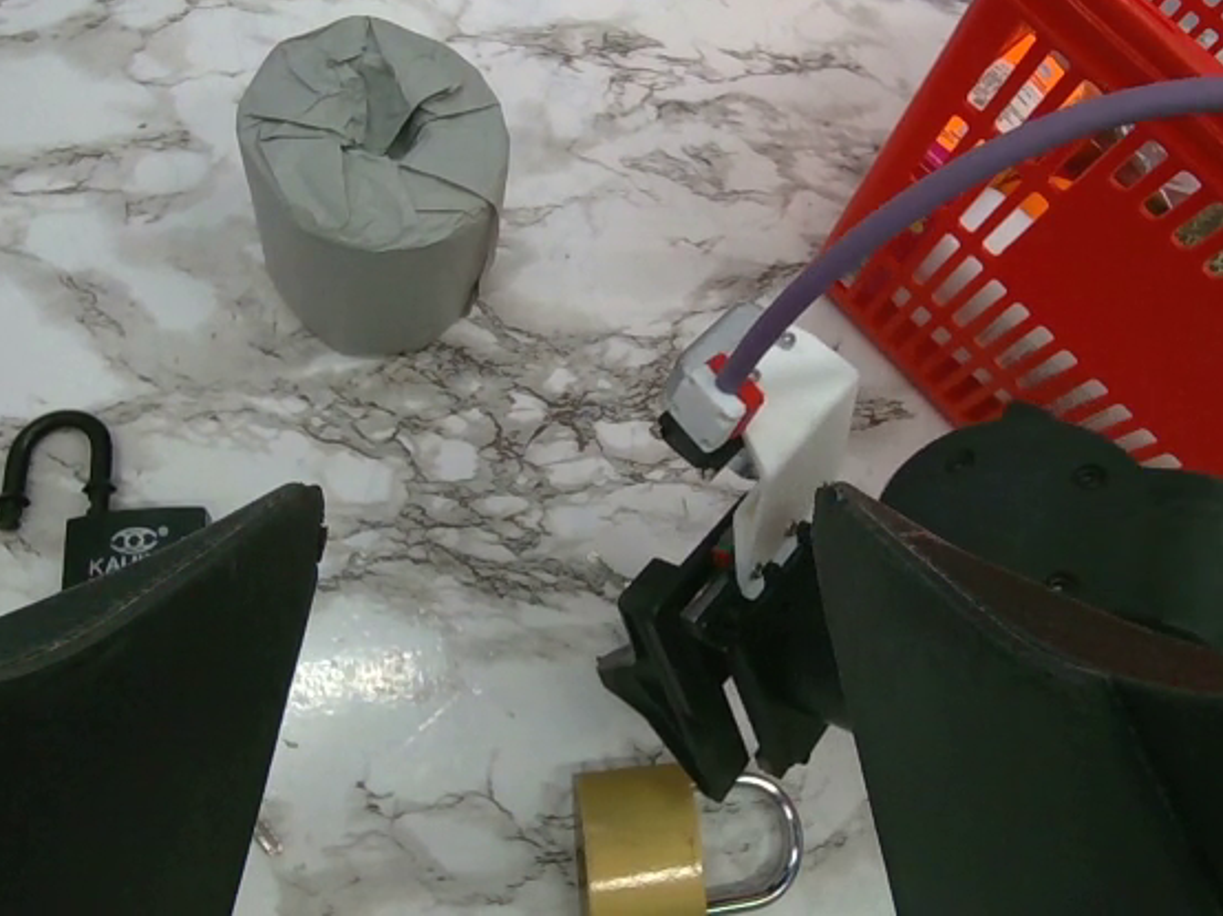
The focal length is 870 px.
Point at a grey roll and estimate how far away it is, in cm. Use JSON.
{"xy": [371, 133], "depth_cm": 33.6}
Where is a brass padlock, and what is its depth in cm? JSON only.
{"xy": [636, 815], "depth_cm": 35.6}
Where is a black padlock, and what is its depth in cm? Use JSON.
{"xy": [107, 539], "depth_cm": 34.2}
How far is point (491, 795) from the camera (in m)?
0.362
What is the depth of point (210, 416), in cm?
39.4
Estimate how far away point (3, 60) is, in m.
0.437
